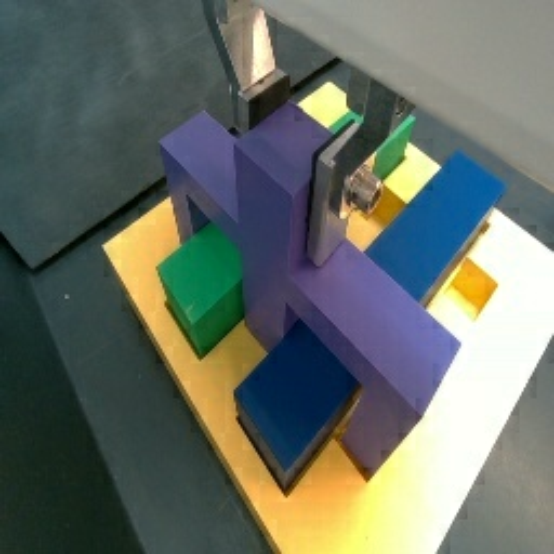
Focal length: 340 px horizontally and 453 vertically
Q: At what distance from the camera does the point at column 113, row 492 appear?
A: About 21.0 centimetres from the camera.
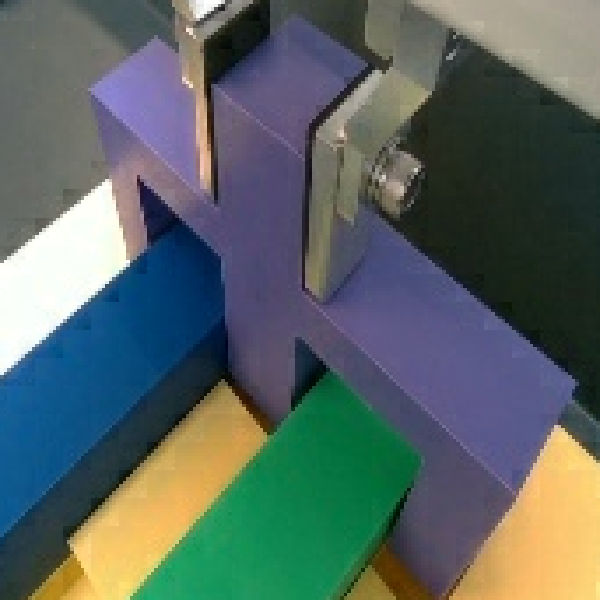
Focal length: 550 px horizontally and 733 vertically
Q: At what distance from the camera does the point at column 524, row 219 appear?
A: About 27.0 centimetres from the camera.
